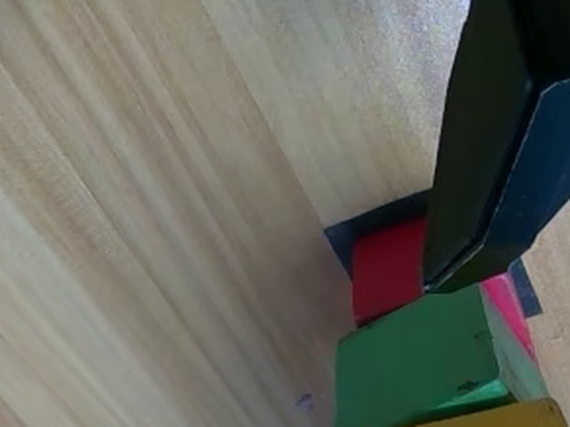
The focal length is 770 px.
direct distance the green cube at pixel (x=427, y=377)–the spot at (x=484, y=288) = 3.3 cm
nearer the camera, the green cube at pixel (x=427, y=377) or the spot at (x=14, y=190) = The green cube at pixel (x=427, y=377)
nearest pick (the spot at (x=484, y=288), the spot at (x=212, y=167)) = The spot at (x=484, y=288)
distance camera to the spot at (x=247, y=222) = 23.2 cm
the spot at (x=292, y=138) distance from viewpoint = 21.8 cm
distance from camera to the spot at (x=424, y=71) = 20.6 cm
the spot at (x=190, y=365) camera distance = 26.0 cm
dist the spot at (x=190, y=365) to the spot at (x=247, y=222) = 6.1 cm
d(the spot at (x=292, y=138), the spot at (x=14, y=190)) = 8.6 cm
